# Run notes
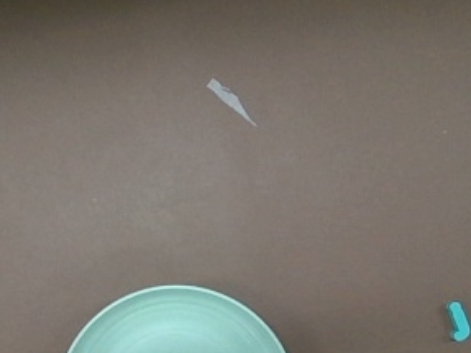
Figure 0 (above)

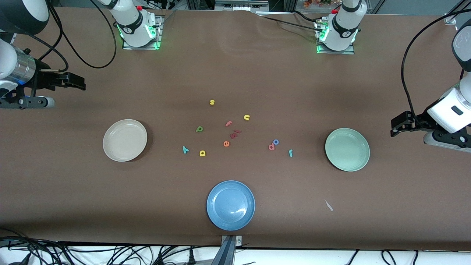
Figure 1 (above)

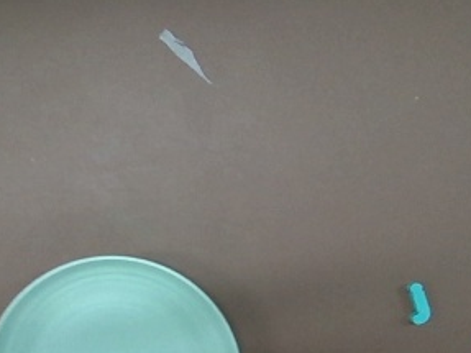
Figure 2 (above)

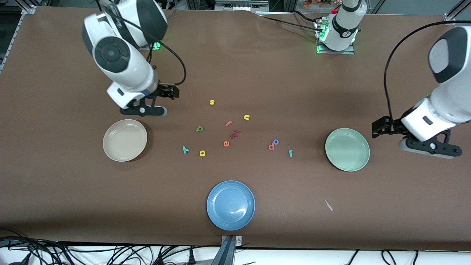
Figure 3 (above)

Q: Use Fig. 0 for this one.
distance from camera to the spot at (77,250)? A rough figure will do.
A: roughly 0.53 meters
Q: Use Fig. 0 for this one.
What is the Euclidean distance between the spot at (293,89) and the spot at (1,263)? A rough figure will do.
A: roughly 0.29 meters
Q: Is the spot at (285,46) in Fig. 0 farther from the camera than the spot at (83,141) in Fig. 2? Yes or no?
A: yes
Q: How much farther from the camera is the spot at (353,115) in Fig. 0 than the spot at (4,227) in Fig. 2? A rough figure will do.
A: 0.08 meters
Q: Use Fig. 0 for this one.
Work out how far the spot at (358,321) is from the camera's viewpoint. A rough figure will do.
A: roughly 0.55 meters
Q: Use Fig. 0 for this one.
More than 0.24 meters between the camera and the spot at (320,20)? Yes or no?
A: yes
